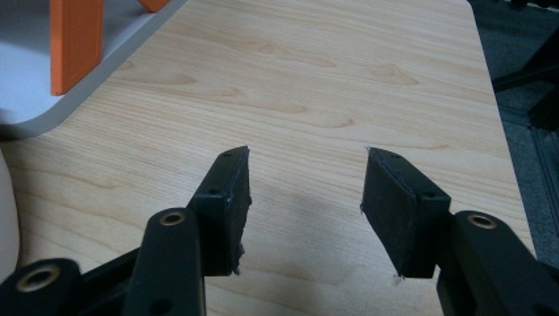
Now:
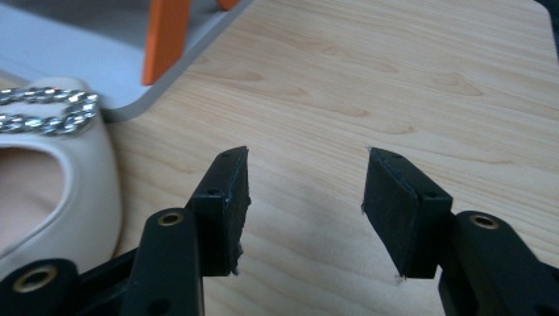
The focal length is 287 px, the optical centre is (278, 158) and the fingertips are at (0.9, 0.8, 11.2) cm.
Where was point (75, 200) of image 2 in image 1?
out of view
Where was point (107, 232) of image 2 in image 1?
out of view
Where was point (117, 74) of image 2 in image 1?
[20, 84]
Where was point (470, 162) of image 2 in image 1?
[409, 150]
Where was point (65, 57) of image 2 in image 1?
out of view
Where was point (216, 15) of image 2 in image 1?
[142, 17]
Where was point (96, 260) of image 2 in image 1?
out of view
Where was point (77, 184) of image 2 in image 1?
out of view
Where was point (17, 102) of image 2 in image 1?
out of view
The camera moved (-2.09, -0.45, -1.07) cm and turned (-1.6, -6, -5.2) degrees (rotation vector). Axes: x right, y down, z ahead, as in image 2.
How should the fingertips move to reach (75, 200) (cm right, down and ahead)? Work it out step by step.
In image 1: out of view, so can't triangulate
Depth by eye ≈ 11.8 cm
Right of the camera = (x - centre x) × depth / focal length = (75 - 278) × 11.8 / 287 = -8.3 cm
Down from the camera = (y - centre y) × depth / focal length = (200 - 158) × 11.8 / 287 = 1.7 cm
Offset = (right, down, depth) - fingertips = (-8.3, 1.7, 11.8) - (0.9, 0.8, 11.2) = (-9.2, 0.9, 0.6) cm
Is that point where the fingertips would close? no
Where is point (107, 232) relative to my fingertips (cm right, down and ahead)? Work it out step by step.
In image 1: out of view, so can't triangulate
Depth by eye ≈ 13.5 cm
Right of the camera = (x - centre x) × depth / focal length = (107 - 278) × 13.5 / 287 = -8.0 cm
Down from the camera = (y - centre y) × depth / focal length = (232 - 158) × 13.5 / 287 = 3.5 cm
Offset = (right, down, depth) - fingertips = (-8.0, 3.5, 13.5) - (0.9, 0.8, 11.2) = (-8.9, 2.7, 2.3) cm
Is that point where the fingertips would close? no
